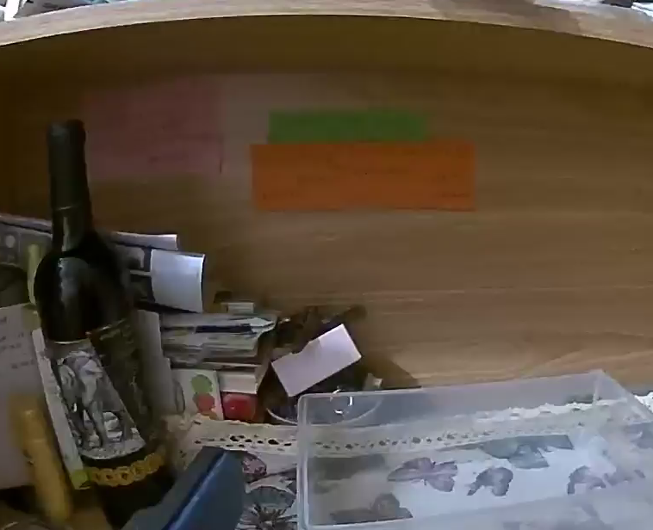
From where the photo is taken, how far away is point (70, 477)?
1.228ft

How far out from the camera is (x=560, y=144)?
47.2cm

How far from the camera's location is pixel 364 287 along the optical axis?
0.51m

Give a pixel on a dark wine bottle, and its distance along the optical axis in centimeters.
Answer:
(90, 331), 31.5 centimeters

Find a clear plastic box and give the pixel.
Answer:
(489, 477)

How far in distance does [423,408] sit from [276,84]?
1.020 ft

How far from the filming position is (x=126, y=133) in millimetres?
476

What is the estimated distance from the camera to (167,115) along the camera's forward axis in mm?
472

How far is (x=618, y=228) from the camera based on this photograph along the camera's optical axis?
0.49 meters

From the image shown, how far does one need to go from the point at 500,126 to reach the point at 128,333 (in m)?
0.37

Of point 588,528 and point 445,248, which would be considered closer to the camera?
point 588,528

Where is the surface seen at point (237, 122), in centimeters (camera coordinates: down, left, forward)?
(-13.0, 8.6, 47.4)

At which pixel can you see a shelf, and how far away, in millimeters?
[377,21], 264 millimeters

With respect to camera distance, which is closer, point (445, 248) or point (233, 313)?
point (233, 313)

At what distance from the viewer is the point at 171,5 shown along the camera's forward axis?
0.25 meters

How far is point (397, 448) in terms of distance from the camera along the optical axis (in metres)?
0.44

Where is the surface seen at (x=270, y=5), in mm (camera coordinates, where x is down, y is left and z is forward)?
(-133, 36, 251)

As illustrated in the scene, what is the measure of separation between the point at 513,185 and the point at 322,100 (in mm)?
199

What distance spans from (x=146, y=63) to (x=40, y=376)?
0.25 m
